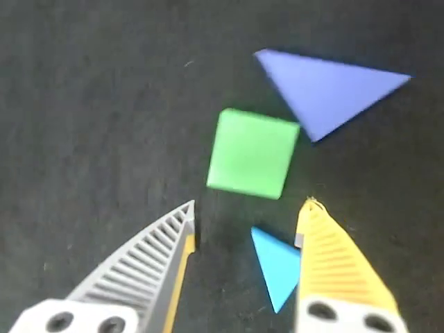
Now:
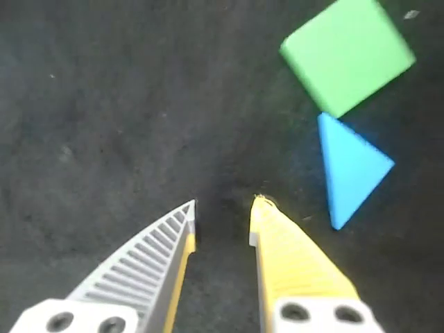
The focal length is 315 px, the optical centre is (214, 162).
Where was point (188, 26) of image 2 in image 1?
[129, 220]
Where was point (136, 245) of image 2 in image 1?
on the gripper
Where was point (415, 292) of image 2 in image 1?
out of view
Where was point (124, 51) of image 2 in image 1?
[91, 249]
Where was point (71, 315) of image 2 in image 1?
on the gripper
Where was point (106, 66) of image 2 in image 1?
[83, 262]
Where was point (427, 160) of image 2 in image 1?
hidden
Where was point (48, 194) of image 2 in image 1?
out of view
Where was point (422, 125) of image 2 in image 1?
hidden
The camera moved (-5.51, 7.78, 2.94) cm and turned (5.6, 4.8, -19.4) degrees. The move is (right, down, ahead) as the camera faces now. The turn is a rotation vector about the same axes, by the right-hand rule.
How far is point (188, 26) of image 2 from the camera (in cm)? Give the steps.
Same point in image 1: (129, 220)
Lens distortion: small
Without the rotation = (129, 220) rotated by (-5.6, -4.8, 19.4) degrees = (78, 216)
Disparity in y = 216 - 26 = 190 px
Pixels from centre = 216 - 162 = 54 px
Depth = (focal length · move down - pixels from centre · move ahead) / disparity = (315 · 7.78 - 54 · 2.94) / 190 = (2450.7 - 158.76) / 190 = 2291.94 / 190 = 12.1 cm
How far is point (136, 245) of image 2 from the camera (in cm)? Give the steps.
Same point in image 1: it moves with the camera, so can't triangulate
Depth ≈ 9.9 cm
